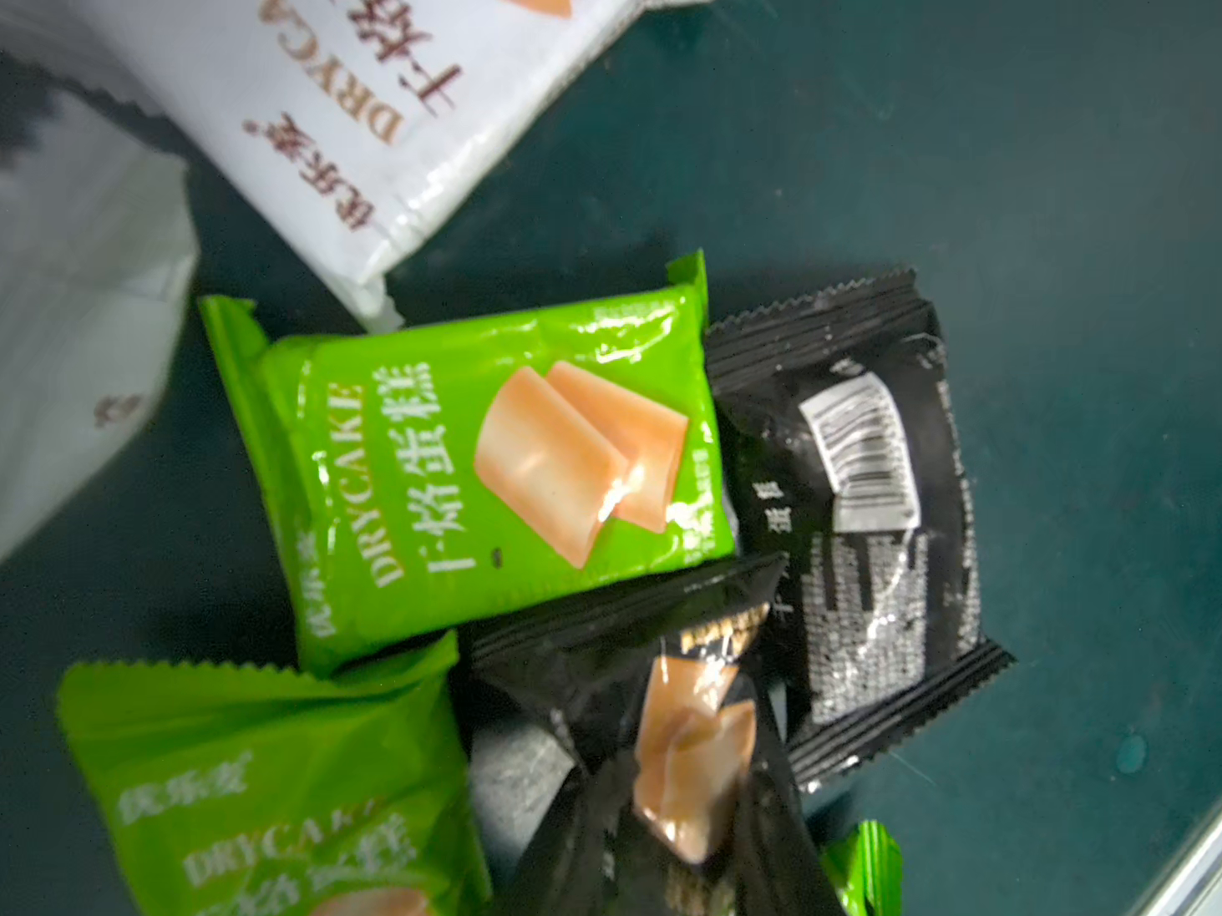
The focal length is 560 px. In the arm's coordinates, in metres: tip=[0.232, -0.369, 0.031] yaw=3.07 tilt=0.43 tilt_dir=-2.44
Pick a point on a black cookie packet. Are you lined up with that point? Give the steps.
Black cookie packet: pixel (696, 745)
Where the gripper would land: (675, 804)
Error right in the picture: about 0.000 m
Error up in the picture: about 0.015 m
Picture right, in the arm's axes = (cos(yaw), sin(yaw)) = (cos(3.07), sin(3.07)) = (-0.997, 0.072)
Picture up, in the arm's axes = (-sin(yaw), cos(yaw)) = (-0.072, -0.997)
Move = error right * picture right + error up * picture up = 0.000 * (-0.997, 0.072) + 0.015 * (-0.072, -0.997) = (-0.001, -0.015) m
New position = tip + move = (0.232, -0.369) + (-0.001, -0.015) = (0.231, -0.384) m
Distance to move = sqrt((-0.001)^2 + (-0.015)^2) = 0.015 m
Lined up (within 0.02 m)? 0.015 < 0.02, so yes
